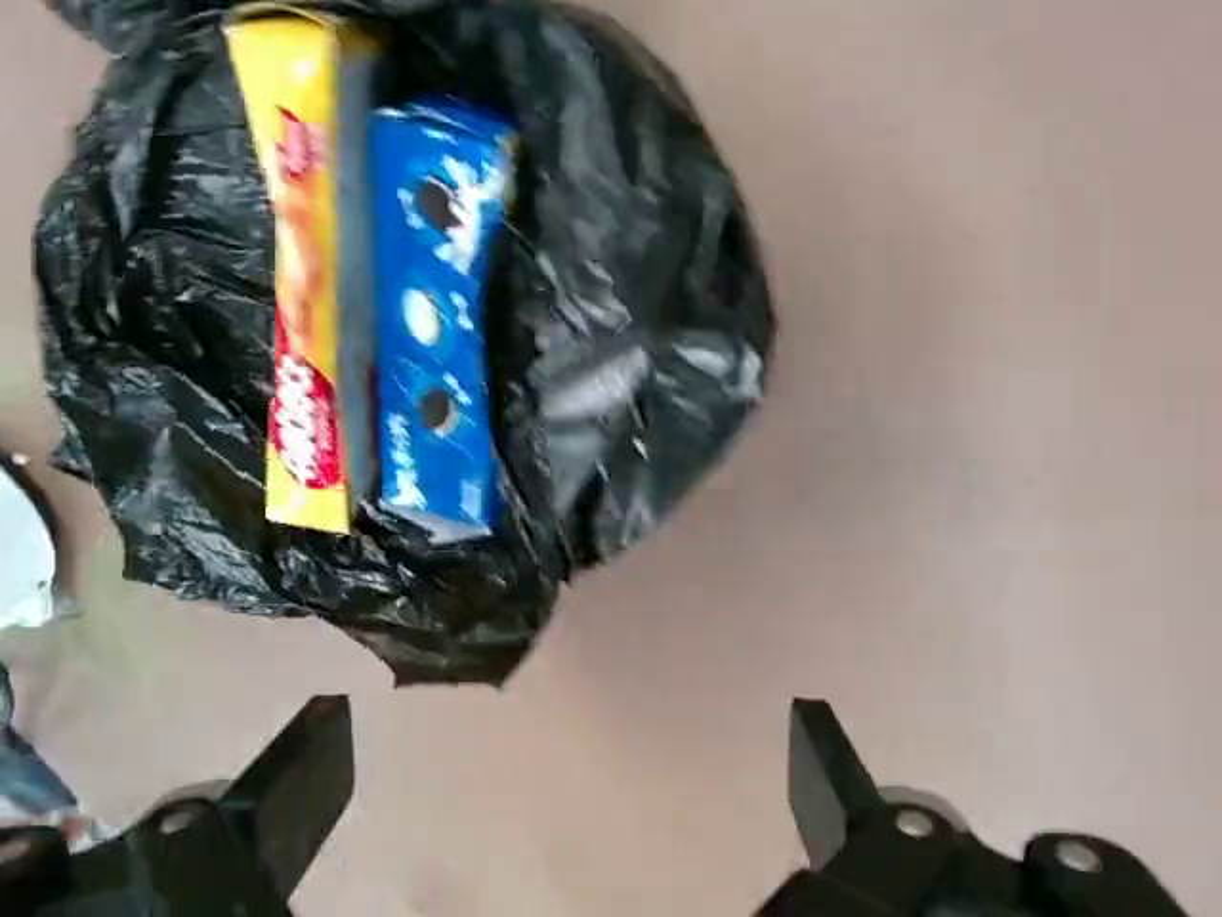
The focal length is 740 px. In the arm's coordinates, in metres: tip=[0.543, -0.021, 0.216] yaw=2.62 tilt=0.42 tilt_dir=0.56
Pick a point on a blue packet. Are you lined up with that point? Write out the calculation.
Blue packet: pixel (440, 153)
Going straight down, the gripper lands at: (688, 390)
Gap right in the picture ≈ -0.090 m
Gap up in the picture ≈ 0.092 m
Picture right, in the arm's axes = (cos(yaw), sin(yaw)) = (cos(2.62), sin(2.62)) = (-0.867, 0.498)
Picture up, in the arm's axes = (-sin(yaw), cos(yaw)) = (-0.498, -0.867)
Move = gap right * picture right + gap up * picture up = -0.090 * (-0.867, 0.498) + 0.092 * (-0.498, -0.867) = (0.032, -0.125) m
New position = tip + move = (0.543, -0.021) + (0.032, -0.125) = (0.575, -0.146) m
Length of the move = sqrt(0.032^2 + (-0.125)^2) = 0.129 m
Lined up (within 0.02 m)? 0.129 >= 0.02, so no
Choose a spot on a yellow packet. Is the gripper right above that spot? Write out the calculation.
Yellow packet: pixel (302, 62)
Going straight down, the gripper lands at: (688, 390)
Gap right in the picture ≈ -0.123 m
Gap up in the picture ≈ 0.122 m
Picture right, in the arm's axes = (cos(yaw), sin(yaw)) = (cos(2.62), sin(2.62)) = (-0.867, 0.498)
Picture up, in the arm's axes = (-sin(yaw), cos(yaw)) = (-0.498, -0.867)
Move = gap right * picture right + gap up * picture up = -0.123 * (-0.867, 0.498) + 0.122 * (-0.498, -0.867) = (0.046, -0.167) m
New position = tip + move = (0.543, -0.021) + (0.046, -0.167) = (0.589, -0.188) m
Length of the move = sqrt(0.046^2 + (-0.167)^2) = 0.173 m
Lined up (within 0.02 m)? 0.173 >= 0.02, so no
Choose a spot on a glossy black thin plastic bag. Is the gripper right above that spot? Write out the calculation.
Glossy black thin plastic bag: pixel (631, 333)
Going straight down, the gripper lands at: (688, 390)
Gap right in the picture ≈ -0.012 m
Gap up in the picture ≈ 0.044 m
Picture right, in the arm's axes = (cos(yaw), sin(yaw)) = (cos(2.62), sin(2.62)) = (-0.867, 0.498)
Picture up, in the arm's axes = (-sin(yaw), cos(yaw)) = (-0.498, -0.867)
Move = gap right * picture right + gap up * picture up = -0.012 * (-0.867, 0.498) + 0.044 * (-0.498, -0.867) = (-0.012, -0.044) m
New position = tip + move = (0.543, -0.021) + (-0.012, -0.044) = (0.531, -0.065) m
Length of the move = sqrt((-0.012)^2 + (-0.044)^2) = 0.046 m
Lined up (within 0.02 m)? 0.046 >= 0.02, so no
